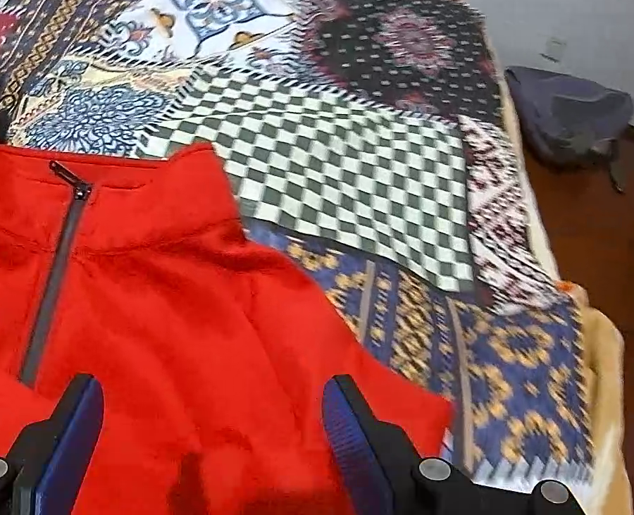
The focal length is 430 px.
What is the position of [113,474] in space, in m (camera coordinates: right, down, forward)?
(-0.099, 0.113, 0.184)

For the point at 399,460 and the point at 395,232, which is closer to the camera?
the point at 399,460

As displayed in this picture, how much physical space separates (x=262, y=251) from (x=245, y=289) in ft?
0.083

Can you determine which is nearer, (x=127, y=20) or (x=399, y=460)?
(x=399, y=460)

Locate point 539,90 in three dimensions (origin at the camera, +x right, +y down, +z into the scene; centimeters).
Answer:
(69.4, -48.6, 110.8)

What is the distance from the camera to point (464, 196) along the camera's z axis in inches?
15.15

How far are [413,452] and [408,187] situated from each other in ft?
1.020

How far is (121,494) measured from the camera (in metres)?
0.178

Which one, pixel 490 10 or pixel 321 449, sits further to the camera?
pixel 490 10

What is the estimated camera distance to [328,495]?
182mm

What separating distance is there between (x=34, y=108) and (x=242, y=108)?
19.7 cm

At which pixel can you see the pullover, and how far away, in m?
(152, 304), 0.246 m

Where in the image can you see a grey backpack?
(568, 114)

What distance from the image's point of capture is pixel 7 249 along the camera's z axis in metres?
0.227

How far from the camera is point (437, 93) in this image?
454mm

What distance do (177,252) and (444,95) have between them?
35.8cm

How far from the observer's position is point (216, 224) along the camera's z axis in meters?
0.258

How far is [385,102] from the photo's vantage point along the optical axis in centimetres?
42.7

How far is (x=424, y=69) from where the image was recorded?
46.2 centimetres
